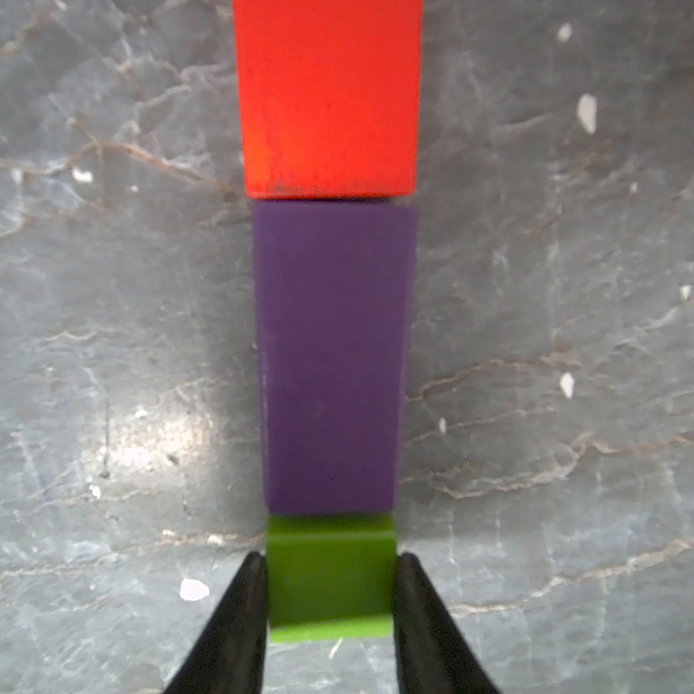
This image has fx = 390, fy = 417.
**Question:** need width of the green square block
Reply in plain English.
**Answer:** The green square block is approximately 28 mm in width.

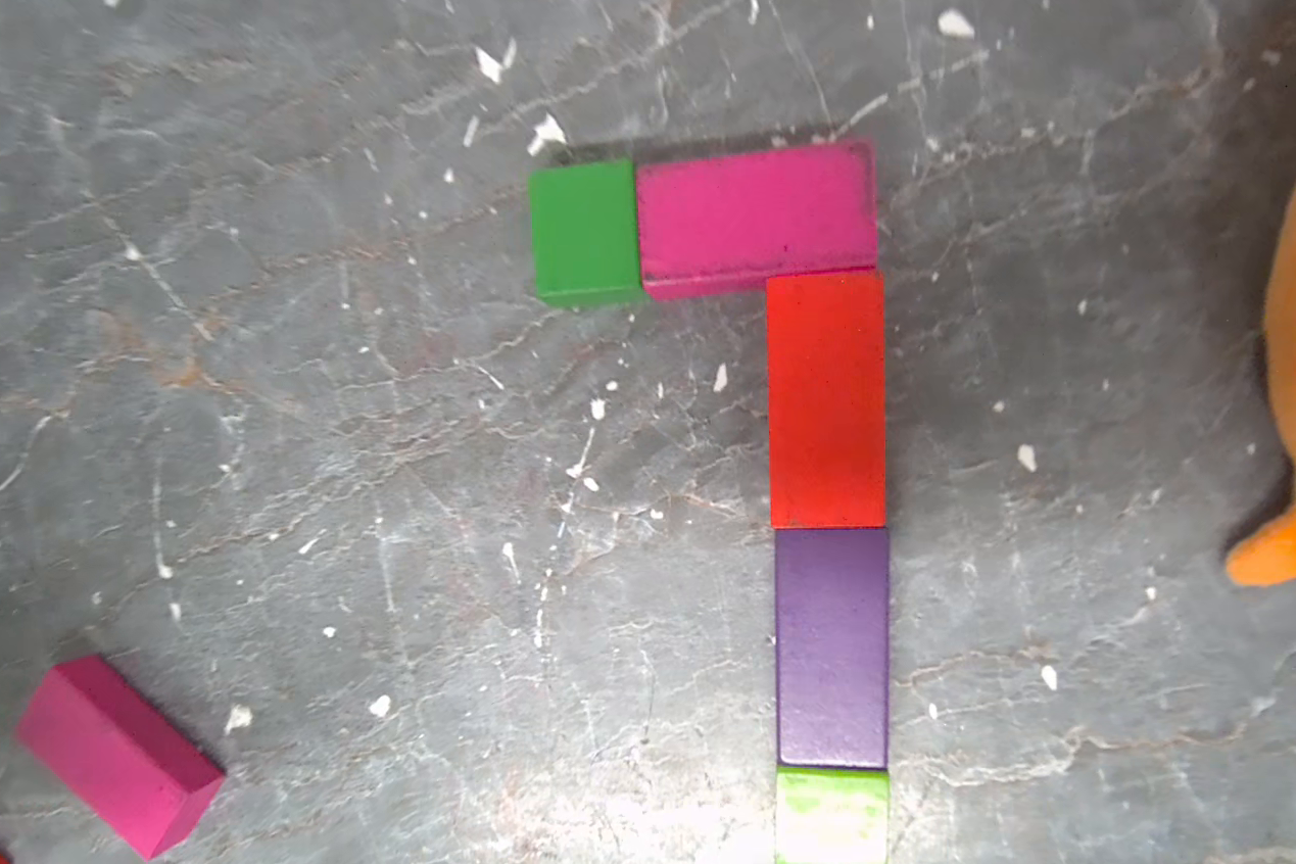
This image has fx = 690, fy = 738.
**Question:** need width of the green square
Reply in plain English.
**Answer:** The green square is approximately 28 mm in width.

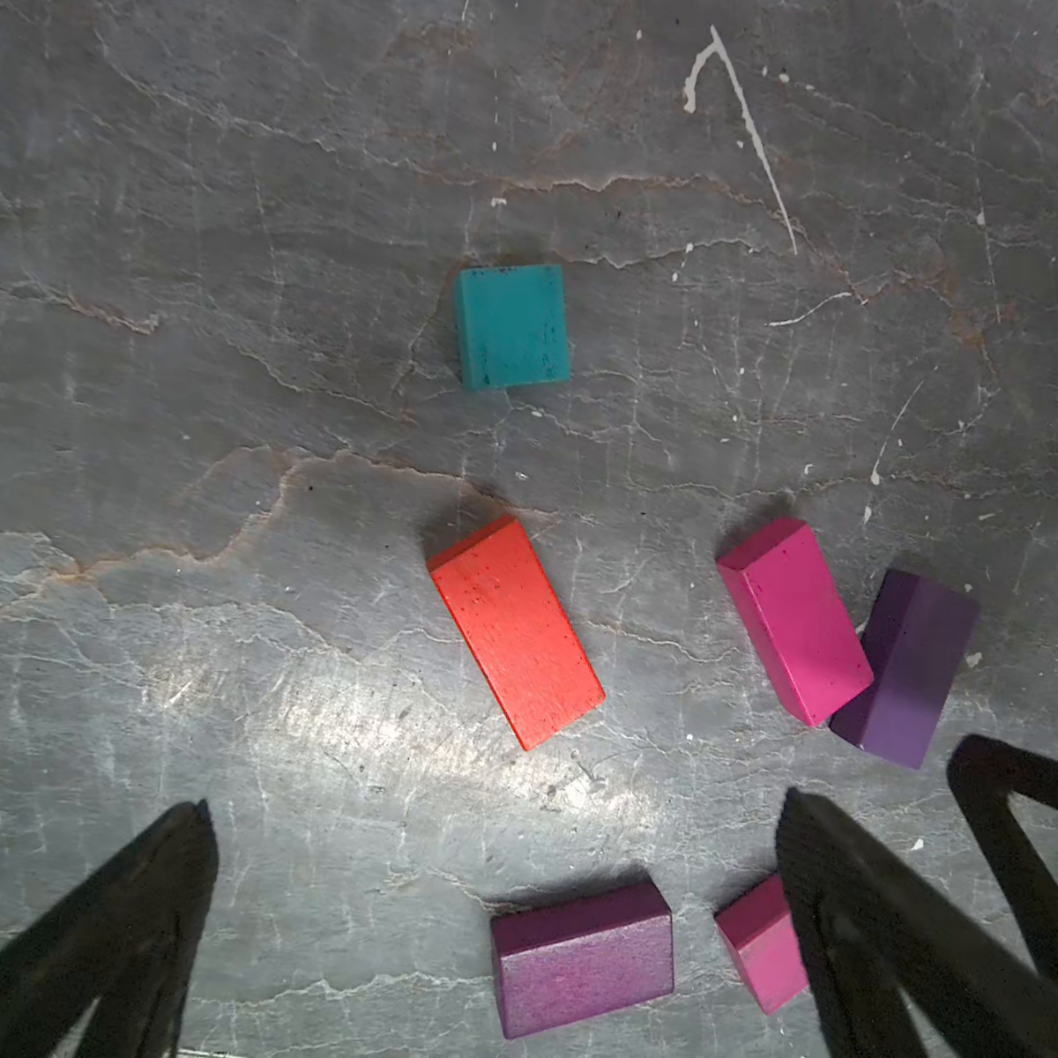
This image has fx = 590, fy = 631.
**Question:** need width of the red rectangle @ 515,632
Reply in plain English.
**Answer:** The red rectangle @ 515,632 is approximately 29 mm in width.

